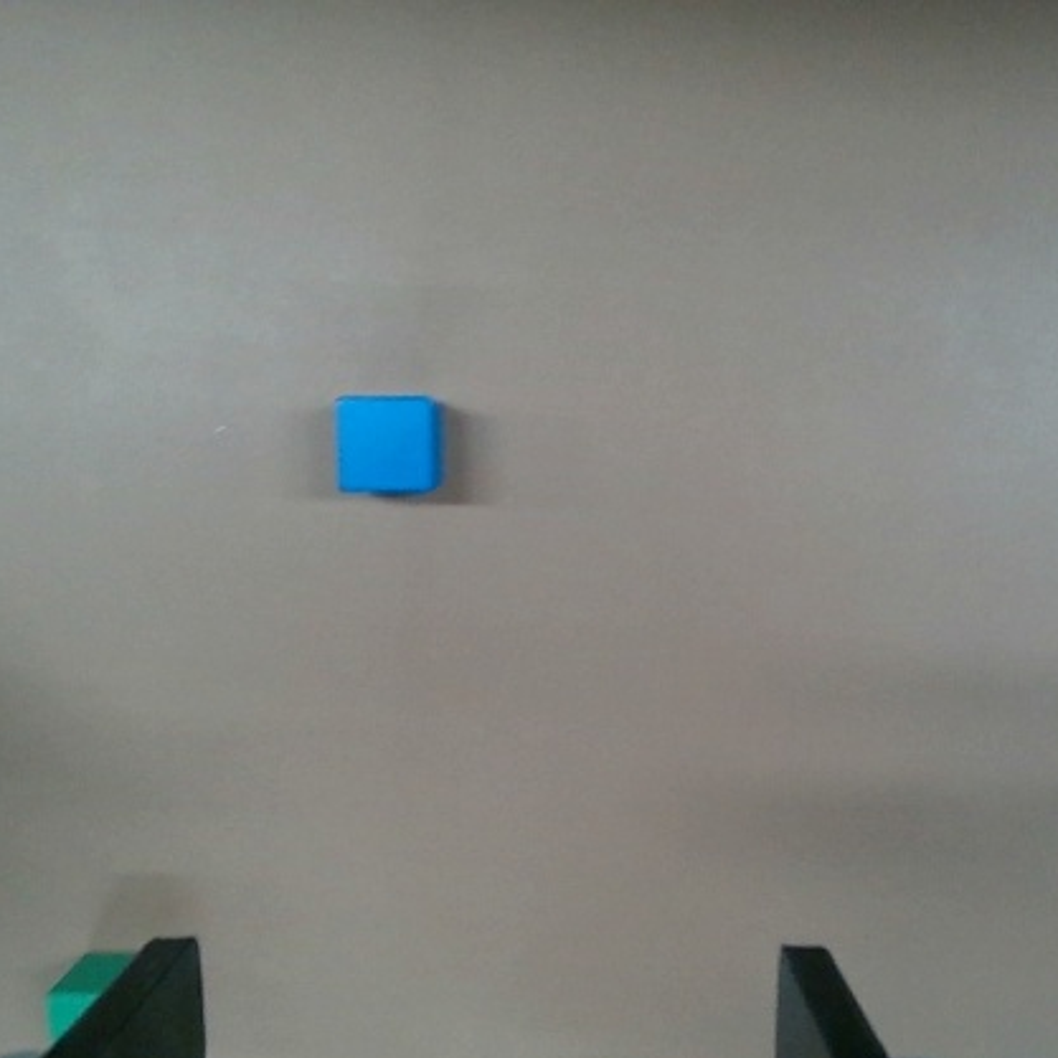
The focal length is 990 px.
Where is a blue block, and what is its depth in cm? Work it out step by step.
Location: (391, 437)
Edges: (336, 445), (442, 445)
Span in the image = 442 - 336 = 106 px
Actual span: about 5.5 cm
Distance = focal length * actual span / span in the image = 990 * 5.5 / 106 = 51.4 cm
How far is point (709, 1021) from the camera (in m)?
0.62
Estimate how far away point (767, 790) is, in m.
0.59
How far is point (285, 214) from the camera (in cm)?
53.6
